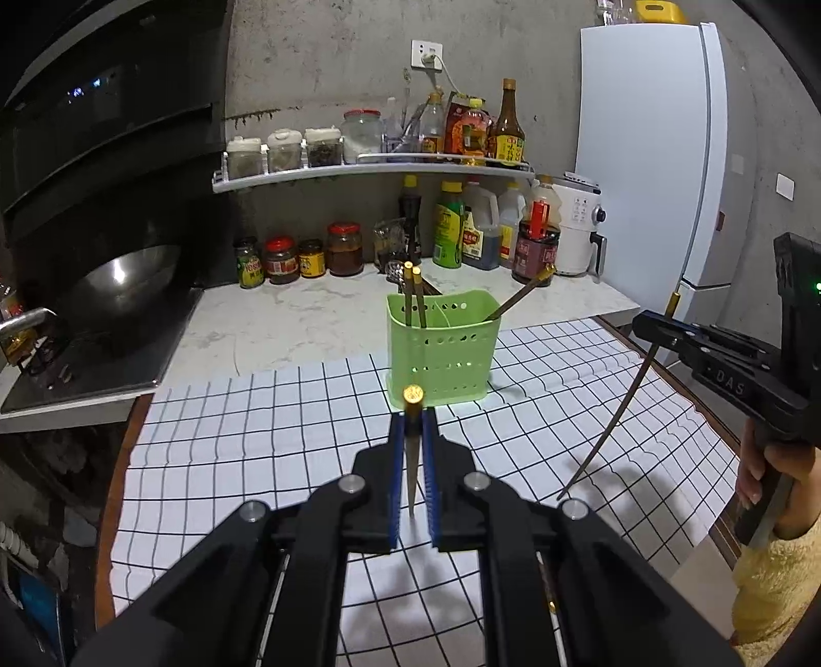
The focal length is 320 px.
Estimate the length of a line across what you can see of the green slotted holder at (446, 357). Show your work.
Physical size ≈ 15.0 cm
Edges: (440, 295), (446, 404)
Size in pixels = sqrt((446 - 440)^2 + (404 - 295)^2) = 109 px
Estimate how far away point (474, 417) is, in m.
0.41
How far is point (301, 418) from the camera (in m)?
0.40
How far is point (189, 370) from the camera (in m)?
0.47
